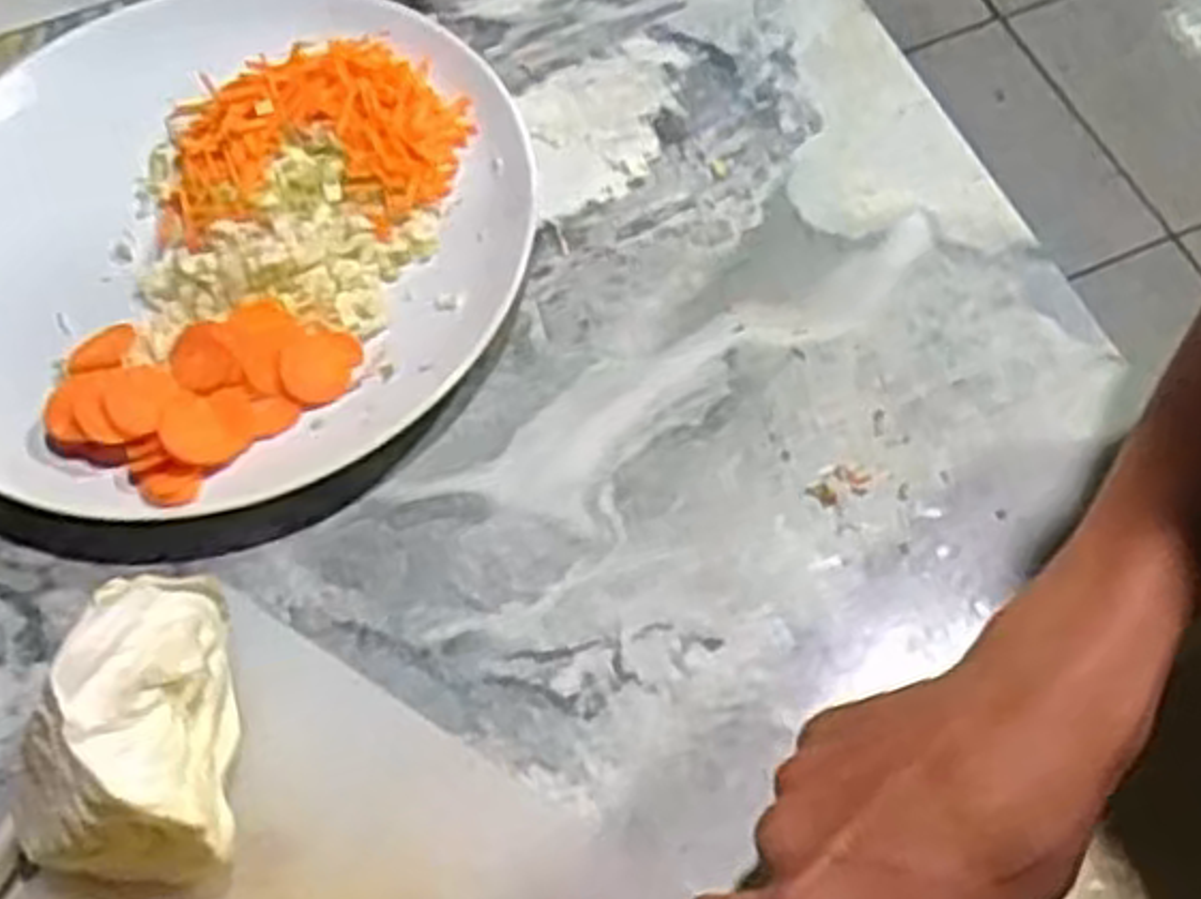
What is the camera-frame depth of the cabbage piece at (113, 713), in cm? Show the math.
Opposite edges: (131, 576), (131, 888)
True size across the line of sight ≈ 10.1 cm
Size in pixels = 888 - 576 = 312 px
Focal length ≈ 1390 px
Depth = focal length * true size / size in pixels = 1390 * 10.1 / 312 = 45.0 cm
